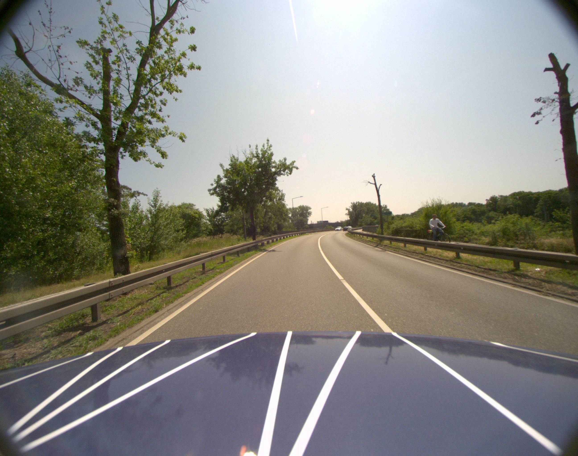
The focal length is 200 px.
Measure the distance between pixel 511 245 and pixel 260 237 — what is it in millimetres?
25256

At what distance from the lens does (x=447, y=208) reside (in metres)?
13.7

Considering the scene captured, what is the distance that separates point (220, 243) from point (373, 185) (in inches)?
604

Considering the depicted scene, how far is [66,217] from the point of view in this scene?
307 inches

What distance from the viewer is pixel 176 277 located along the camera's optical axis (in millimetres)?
5235

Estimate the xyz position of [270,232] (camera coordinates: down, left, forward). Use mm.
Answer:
(432, 3322, 34274)

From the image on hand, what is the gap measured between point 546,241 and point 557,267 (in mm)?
6775

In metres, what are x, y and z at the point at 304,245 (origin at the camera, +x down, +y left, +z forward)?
(1.37, -1.30, 18.70)

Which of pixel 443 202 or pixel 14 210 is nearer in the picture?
pixel 14 210

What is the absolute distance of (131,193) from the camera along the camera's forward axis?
743 inches

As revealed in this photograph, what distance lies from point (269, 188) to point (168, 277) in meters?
13.2

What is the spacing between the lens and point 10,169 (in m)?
5.80

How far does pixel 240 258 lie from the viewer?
11293 mm

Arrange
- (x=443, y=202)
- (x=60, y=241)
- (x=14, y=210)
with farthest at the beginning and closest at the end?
1. (x=443, y=202)
2. (x=60, y=241)
3. (x=14, y=210)

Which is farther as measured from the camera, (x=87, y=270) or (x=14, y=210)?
(x=87, y=270)

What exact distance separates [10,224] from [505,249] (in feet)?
61.8

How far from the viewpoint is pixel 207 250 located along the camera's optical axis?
16.3m

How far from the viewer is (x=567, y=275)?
4125mm

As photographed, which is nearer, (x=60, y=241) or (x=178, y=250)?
(x=60, y=241)

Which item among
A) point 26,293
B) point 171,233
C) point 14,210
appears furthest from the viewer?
point 171,233

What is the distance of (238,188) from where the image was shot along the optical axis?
13982 mm

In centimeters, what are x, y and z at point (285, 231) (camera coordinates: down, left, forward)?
(27, 84, 3900)

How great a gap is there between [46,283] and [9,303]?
1.95 m
